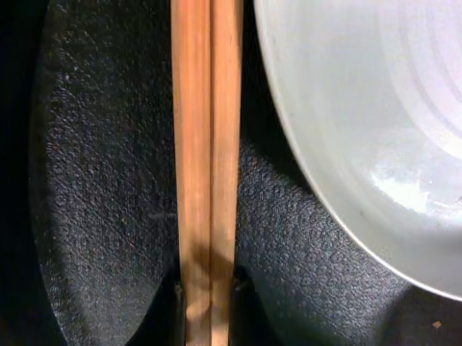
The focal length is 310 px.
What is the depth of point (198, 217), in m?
0.08
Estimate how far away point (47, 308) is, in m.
0.10
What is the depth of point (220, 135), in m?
0.08
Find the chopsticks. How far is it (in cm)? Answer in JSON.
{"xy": [208, 173], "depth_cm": 8.0}
